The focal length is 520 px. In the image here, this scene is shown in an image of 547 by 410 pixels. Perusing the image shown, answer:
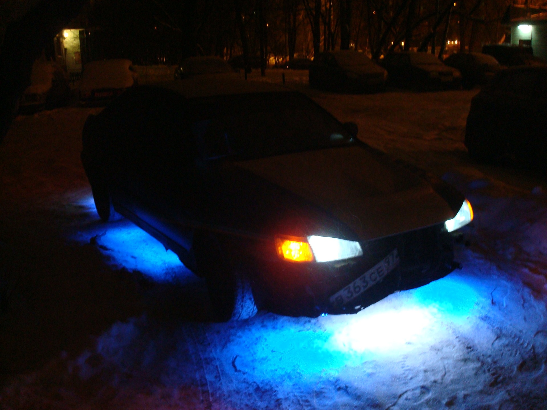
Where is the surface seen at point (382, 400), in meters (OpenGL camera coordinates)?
(0.62, -1.11, -2.94)

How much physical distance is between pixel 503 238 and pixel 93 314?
4.04 metres

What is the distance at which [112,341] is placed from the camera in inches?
140

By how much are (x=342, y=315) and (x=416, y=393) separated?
1019mm

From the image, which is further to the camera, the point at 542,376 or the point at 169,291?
the point at 169,291

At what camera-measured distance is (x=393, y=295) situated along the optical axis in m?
4.18

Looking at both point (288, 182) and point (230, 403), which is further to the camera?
point (288, 182)

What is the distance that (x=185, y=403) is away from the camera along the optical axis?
299 cm

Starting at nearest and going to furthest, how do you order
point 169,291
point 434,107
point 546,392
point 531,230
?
point 546,392 < point 169,291 < point 531,230 < point 434,107

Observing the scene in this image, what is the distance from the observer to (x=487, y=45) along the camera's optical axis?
27.9 m

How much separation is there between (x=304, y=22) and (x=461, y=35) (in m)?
21.1

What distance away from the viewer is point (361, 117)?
14508mm

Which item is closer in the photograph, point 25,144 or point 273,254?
point 273,254

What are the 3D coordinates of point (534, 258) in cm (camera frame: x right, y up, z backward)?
(243, -49, -483)

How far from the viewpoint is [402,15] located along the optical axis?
49.3 metres

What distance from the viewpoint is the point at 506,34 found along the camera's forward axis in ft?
134

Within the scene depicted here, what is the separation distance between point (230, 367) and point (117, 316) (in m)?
1.08

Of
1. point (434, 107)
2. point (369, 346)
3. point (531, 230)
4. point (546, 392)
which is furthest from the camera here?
point (434, 107)

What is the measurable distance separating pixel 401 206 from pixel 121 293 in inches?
94.9

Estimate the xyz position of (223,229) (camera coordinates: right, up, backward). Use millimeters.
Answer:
(-345, -168, -3578)

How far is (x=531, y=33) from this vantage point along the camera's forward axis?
33.5m

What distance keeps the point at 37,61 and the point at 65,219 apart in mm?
14533

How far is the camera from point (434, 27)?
32156 millimetres
